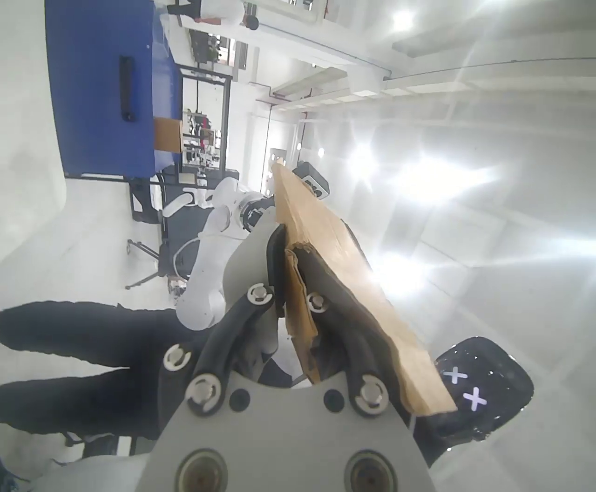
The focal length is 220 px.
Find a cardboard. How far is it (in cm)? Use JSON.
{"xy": [166, 130], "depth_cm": 57.9}
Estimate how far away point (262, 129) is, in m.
7.239
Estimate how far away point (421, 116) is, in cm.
505.0
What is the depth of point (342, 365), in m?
0.072
